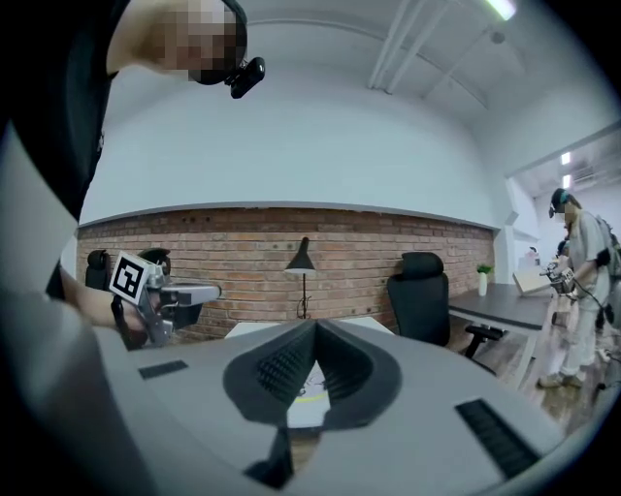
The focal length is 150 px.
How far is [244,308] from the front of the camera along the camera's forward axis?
799 mm

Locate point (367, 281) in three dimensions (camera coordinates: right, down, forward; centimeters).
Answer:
(34.7, 23.0, 91.7)

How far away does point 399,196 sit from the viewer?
2.821ft

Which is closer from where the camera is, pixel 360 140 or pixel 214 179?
pixel 214 179

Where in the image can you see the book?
[313, 391]

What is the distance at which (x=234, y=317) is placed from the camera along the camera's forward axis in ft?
2.574

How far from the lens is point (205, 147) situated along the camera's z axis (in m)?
0.714

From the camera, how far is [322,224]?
916 mm

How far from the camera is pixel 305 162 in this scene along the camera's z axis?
793mm

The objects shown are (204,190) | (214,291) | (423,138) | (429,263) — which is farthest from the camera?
(423,138)

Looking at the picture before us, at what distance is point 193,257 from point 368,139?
4.721 ft

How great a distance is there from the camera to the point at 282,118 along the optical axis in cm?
80.4

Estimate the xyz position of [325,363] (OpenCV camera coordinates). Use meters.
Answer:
(0.008, 0.087, 0.092)

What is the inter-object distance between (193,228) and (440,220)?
194.2cm

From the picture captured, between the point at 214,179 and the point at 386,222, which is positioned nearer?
the point at 214,179

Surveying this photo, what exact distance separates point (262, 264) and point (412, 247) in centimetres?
107.4

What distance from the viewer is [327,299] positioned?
872 millimetres

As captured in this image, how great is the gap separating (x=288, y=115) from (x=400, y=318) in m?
1.519
